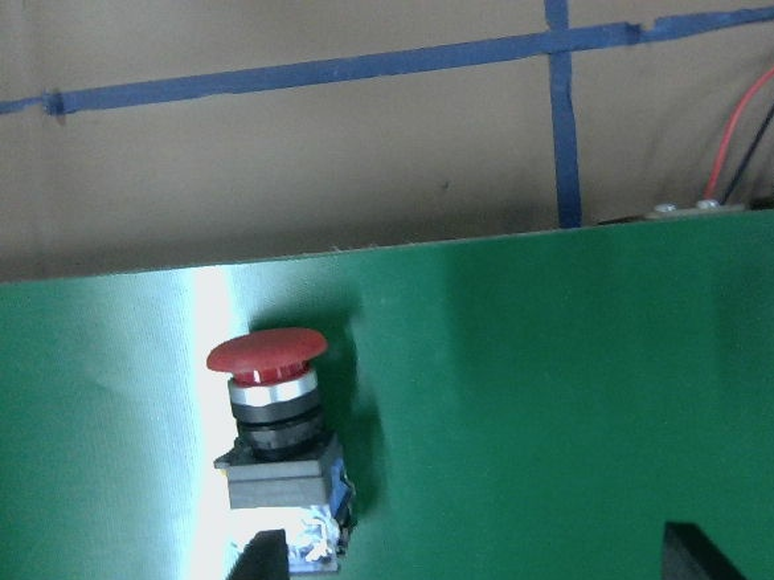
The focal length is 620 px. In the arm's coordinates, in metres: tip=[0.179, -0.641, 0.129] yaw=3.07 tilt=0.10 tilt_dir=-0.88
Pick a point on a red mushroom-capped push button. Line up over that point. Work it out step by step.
Red mushroom-capped push button: at (271, 356)
Where the gripper would land: (471, 468)
Gap right in the image ≈ -0.064 m
Gap up in the image ≈ 0.045 m
Image right, in the arm's axes = (cos(yaw), sin(yaw)) = (cos(3.07), sin(3.07)) = (-0.997, 0.072)
Image up, in the arm's axes = (-sin(yaw), cos(yaw)) = (-0.072, -0.997)
Move = gap right × image right + gap up × image up = -0.064 × (-0.997, 0.072) + 0.045 × (-0.072, -0.997) = (0.061, -0.049) m
Target = tip + move = (0.179, -0.641) + (0.061, -0.049) = (0.240, -0.690) m
Distance to move = √(0.061² + (-0.049)²) = 0.078 m
Lined up before the move (within 0.02 m)? 0.078 ≥ 0.02, so no
